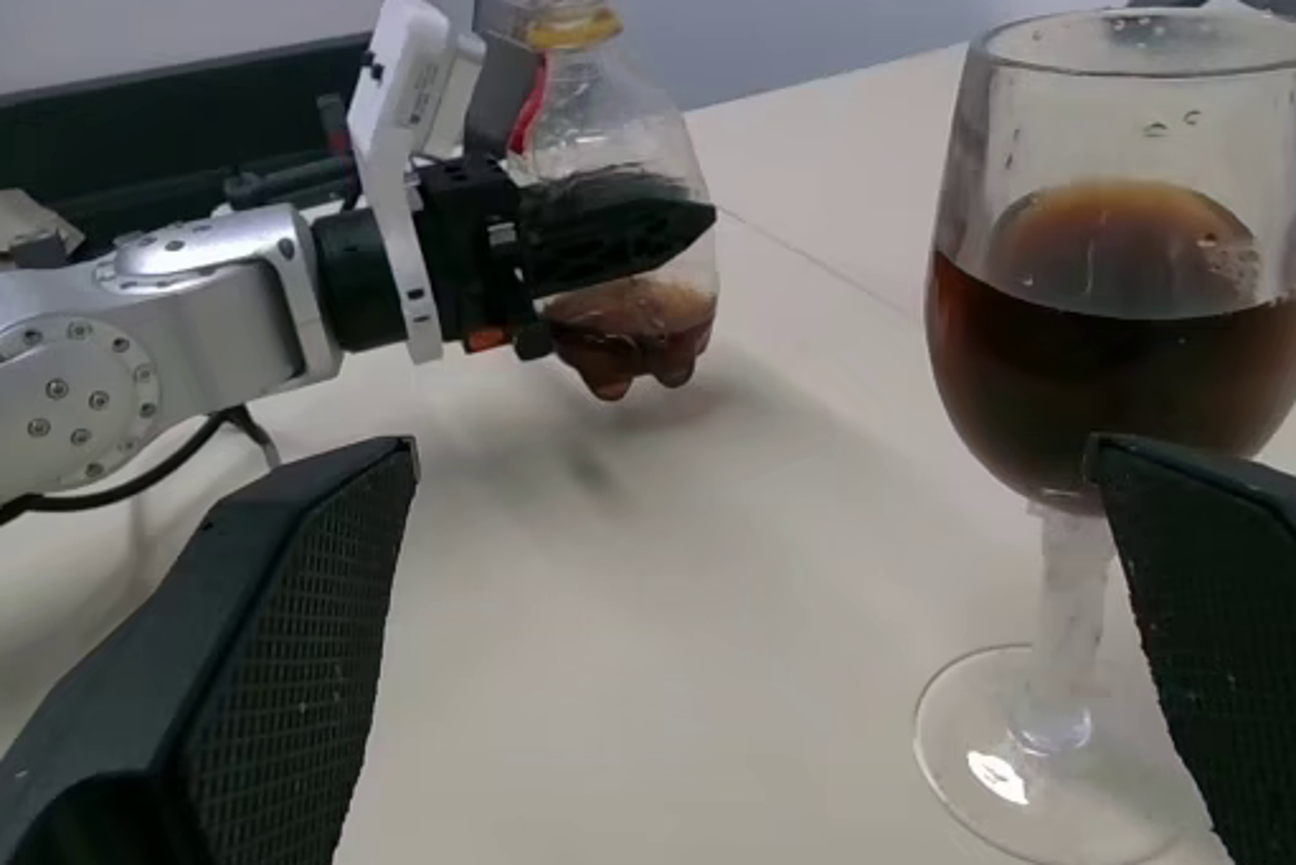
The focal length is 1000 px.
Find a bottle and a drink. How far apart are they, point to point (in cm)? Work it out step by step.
Bottle: at (604, 120), depth ≈ 36.7 cm
Drink: at (1112, 315), depth ≈ 17.7 cm
Offset in the image plane ≈ 12.8 cm
Depth offset = 36.7 - 17.7 = 19.0 cm
Straight-line distance = √(offset in the image plane² + depth offset²) = √(12.8² + 19.0²) = 22.9 cm
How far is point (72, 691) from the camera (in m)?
0.059
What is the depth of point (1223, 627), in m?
0.079
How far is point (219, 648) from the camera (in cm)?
6.1
